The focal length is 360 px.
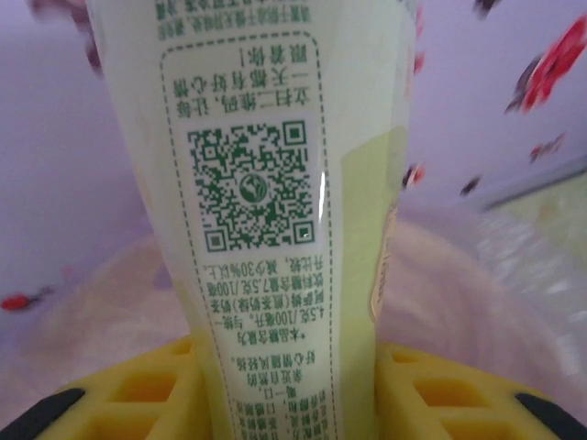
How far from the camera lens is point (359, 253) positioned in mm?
65

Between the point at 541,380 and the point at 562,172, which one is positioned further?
the point at 562,172

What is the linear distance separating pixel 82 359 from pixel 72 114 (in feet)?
0.565

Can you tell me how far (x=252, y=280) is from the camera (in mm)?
62

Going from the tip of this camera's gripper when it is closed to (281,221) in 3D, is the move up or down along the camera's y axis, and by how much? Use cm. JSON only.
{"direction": "up", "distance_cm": 2.9}

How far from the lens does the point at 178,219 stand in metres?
0.061

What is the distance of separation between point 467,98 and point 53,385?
457 mm

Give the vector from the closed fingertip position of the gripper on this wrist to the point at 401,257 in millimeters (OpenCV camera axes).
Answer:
(62, -8, 116)

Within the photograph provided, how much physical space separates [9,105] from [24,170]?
5.6 cm

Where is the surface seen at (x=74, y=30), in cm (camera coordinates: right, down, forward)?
(-13.7, -11.8, 22.3)

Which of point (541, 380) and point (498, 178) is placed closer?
point (541, 380)

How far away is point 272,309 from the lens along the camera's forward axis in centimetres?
6.3

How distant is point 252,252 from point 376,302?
0.028 m

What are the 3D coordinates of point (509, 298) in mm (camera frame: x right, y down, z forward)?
(104, 38, 171)

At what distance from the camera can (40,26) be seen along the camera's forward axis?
0.706 ft

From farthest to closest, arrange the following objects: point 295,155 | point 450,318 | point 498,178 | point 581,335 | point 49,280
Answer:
1. point 498,178
2. point 49,280
3. point 450,318
4. point 581,335
5. point 295,155

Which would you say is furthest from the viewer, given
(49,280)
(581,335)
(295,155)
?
(49,280)

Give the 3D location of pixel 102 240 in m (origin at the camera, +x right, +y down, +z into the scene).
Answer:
(-0.195, 0.021, 0.364)

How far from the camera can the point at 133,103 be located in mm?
58

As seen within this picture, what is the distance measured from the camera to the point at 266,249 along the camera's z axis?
60 mm

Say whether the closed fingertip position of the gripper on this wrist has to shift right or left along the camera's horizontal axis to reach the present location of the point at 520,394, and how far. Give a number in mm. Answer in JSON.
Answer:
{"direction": "right", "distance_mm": 37}

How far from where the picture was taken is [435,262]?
0.642ft

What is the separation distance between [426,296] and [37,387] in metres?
0.214

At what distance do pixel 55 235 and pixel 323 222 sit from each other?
358 millimetres

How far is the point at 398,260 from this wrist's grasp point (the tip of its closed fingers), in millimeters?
134

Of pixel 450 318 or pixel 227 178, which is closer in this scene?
pixel 227 178

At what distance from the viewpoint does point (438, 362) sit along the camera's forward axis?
0.073 meters
